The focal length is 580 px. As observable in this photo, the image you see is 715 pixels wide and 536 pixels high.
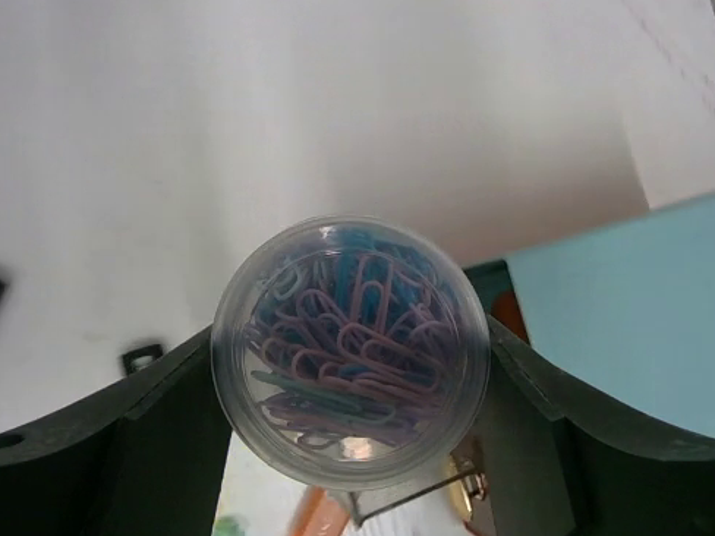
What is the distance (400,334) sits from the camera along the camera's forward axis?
110 millimetres

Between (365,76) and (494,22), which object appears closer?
(365,76)

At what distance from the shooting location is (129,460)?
0.274ft

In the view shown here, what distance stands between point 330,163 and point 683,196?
29.4cm

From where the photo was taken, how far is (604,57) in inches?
17.84

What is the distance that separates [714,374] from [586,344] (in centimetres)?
7.2

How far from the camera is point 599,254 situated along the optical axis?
0.832 ft

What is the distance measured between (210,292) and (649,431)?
302mm

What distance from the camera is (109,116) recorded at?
34.6 cm

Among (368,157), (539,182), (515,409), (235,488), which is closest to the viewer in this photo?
(515,409)

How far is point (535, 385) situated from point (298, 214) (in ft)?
0.94

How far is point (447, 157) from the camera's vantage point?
0.40 metres

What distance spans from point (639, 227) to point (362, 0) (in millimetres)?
253

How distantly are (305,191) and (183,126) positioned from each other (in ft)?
0.28

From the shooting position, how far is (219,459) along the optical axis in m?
0.13

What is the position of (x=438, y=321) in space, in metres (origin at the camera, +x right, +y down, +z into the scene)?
(0.016, 0.010, 0.111)

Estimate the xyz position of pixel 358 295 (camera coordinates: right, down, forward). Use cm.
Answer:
(0.0, 0.5, 11.2)

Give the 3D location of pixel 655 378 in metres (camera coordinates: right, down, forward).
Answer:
(0.133, 0.050, 0.254)

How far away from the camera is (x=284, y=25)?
1.256 ft

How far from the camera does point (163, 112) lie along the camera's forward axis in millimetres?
355

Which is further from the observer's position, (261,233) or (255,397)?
(261,233)

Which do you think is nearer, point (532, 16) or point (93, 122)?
point (93, 122)

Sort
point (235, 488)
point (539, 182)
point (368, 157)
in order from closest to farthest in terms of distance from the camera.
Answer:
point (235, 488)
point (368, 157)
point (539, 182)
